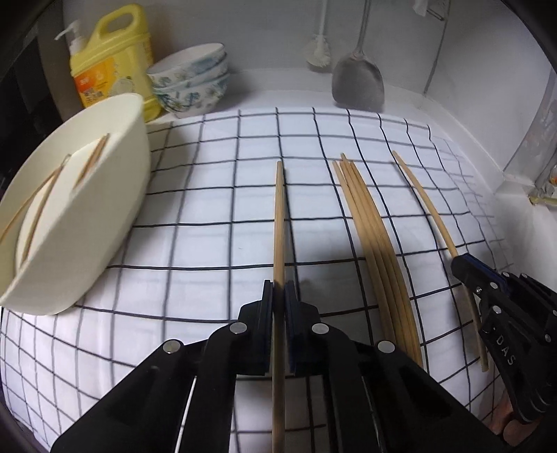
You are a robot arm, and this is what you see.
The camera sees the point at x=125, y=87 at a depth of 0.20 m.
From the lens, the checked cloth located at x=216, y=194 is about 0.18 m away.
As the crow flies, the checked cloth located at x=216, y=194 to the point at x=358, y=309 is 0.15 m.
